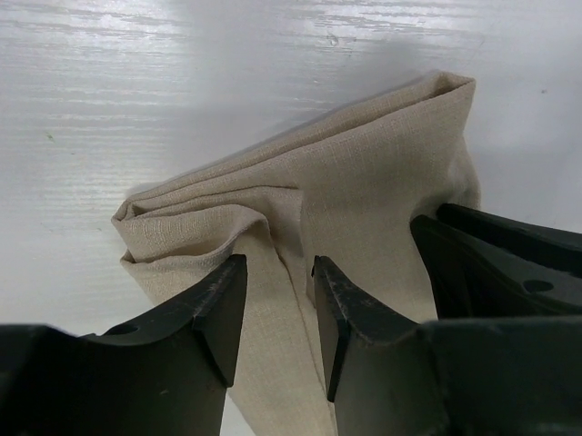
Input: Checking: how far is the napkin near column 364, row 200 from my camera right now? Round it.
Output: 7 in.
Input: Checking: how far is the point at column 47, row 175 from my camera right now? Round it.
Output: 6 in.
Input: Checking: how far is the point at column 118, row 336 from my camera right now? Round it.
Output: 3 in.
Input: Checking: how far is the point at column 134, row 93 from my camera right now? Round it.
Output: 5 in.
